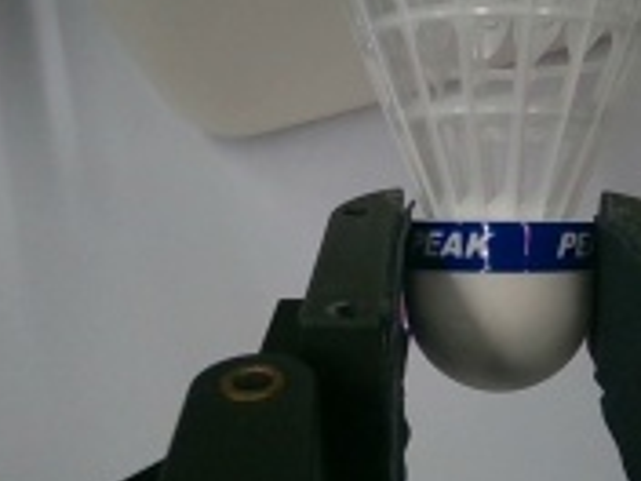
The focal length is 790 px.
what is distance of the white shuttlecock at (508,34) to the camera
Use mm.
74 millimetres
i need the depth for the point at (322,114)
Use mm.
315 millimetres
Give me the depth of the point at (41,20). Use mm.
362 millimetres
Is the point at (373,245) nearer the camera than the point at (111,315) is?
yes
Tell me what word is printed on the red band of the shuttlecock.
The band is blue rather than red, and the word on it is PEAK.
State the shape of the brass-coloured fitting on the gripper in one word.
Ring
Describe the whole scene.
A dark gripper holds a white shuttlecock between its two jaws, with the rounded base pointing down and the skirt pointing up. A blue band with white lettering circles the shuttlecock above its base. Behind it is a plain pale grey surface, with a beige object partly visible at the top.
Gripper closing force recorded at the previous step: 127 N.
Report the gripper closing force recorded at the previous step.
The recorded gripper closing force was 127 N.
